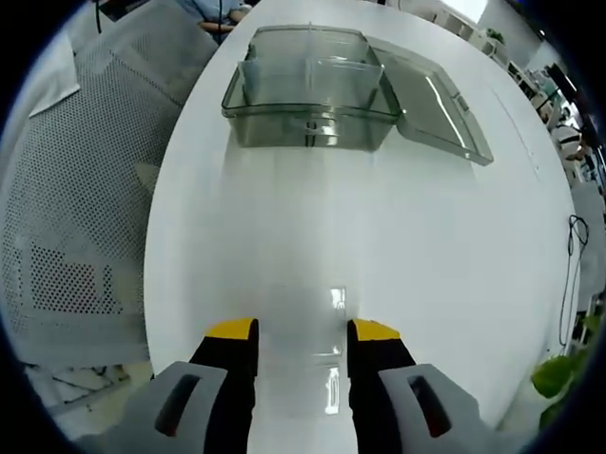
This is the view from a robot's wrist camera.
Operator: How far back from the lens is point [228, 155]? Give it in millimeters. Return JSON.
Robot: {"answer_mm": 146}
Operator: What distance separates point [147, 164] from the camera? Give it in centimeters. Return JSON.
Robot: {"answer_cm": 14.2}
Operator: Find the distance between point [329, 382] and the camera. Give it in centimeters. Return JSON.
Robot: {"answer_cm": 10.8}
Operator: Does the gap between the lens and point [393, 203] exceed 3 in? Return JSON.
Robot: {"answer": true}
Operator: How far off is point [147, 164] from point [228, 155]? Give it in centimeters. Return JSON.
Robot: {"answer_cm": 8.7}
